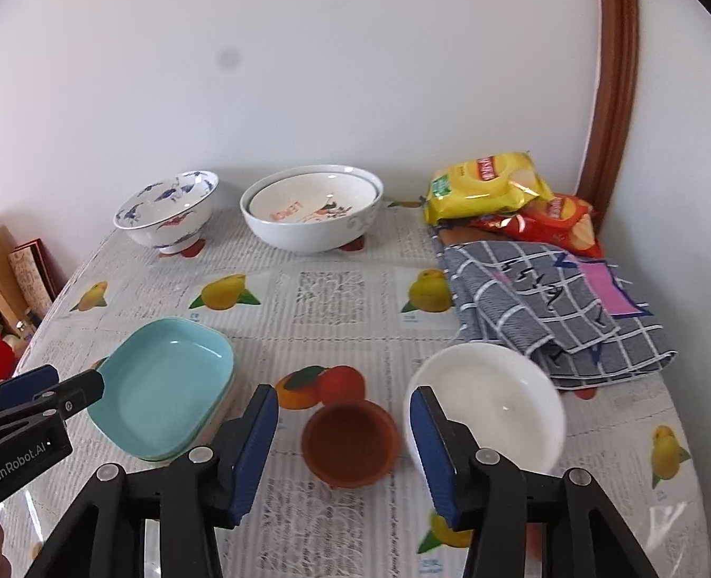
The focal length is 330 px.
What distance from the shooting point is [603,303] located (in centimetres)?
30.3

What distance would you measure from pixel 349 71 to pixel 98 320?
1.694 feet

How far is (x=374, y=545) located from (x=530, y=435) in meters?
0.14

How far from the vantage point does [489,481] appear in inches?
2.53

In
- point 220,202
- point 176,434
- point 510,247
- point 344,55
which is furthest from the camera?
point 220,202

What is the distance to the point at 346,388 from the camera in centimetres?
28.1

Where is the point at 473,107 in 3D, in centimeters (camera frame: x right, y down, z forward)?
(19.7, -30.5, 45.8)

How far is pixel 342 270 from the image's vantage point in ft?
1.30

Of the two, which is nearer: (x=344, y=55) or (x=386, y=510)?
(x=386, y=510)

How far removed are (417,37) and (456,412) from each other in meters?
0.51

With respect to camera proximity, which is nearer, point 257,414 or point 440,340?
point 257,414

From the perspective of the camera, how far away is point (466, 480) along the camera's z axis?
0.07 m

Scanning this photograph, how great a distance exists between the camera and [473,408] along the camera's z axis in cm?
23.6

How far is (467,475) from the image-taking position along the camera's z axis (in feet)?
0.22

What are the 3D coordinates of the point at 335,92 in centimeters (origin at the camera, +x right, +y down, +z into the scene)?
(-2.9, -31.0, 44.6)

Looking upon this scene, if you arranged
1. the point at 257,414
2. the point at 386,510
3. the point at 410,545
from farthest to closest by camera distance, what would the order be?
the point at 386,510, the point at 410,545, the point at 257,414

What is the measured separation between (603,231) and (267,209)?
0.63m

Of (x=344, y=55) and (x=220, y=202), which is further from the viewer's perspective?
(x=220, y=202)

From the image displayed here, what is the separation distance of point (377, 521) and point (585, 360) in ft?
0.83

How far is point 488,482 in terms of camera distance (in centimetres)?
6.4

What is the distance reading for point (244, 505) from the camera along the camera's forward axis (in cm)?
6.6

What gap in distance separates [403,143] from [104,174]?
22.90 inches

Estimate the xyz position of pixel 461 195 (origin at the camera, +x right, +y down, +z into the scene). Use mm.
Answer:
(145, -130, 420)
